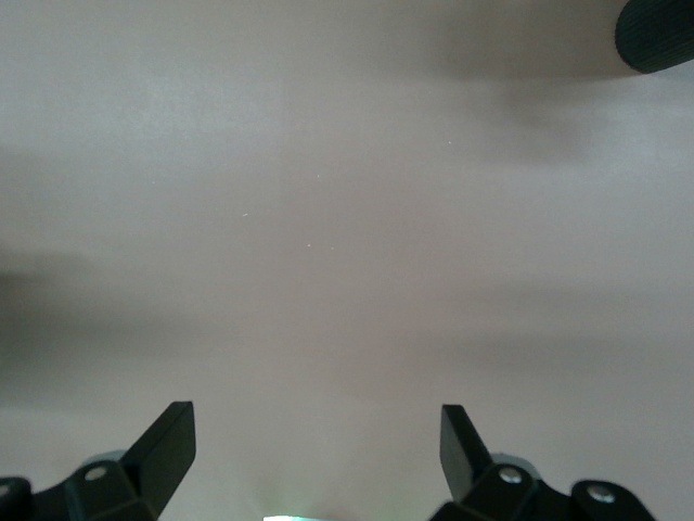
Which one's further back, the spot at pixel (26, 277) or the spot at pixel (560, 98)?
the spot at pixel (26, 277)
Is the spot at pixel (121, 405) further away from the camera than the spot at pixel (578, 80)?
yes
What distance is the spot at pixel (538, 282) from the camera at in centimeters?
56.6 centimetres
